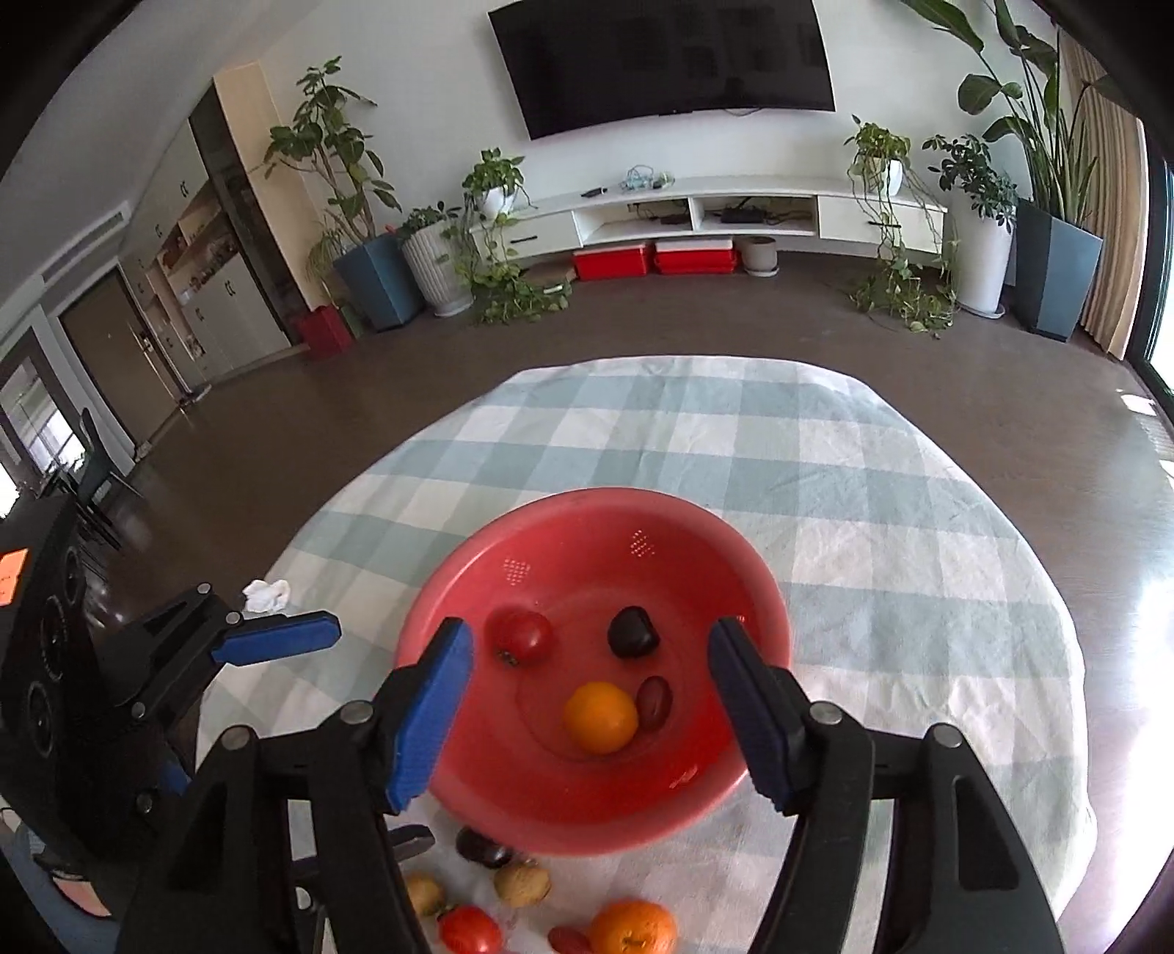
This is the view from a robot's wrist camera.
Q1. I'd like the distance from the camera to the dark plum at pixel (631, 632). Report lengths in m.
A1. Approximately 0.24 metres.

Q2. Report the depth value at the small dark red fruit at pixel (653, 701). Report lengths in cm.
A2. About 21 centimetres from the camera.

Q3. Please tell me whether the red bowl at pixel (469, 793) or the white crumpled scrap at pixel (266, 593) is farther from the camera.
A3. The white crumpled scrap sits farther back.

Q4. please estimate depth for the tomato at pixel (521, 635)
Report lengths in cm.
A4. Somewhere near 25 centimetres.

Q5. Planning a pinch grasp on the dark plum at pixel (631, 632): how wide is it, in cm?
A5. 3 centimetres, roughly.

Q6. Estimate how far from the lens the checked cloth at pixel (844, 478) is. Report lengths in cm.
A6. Looks like 29 centimetres.

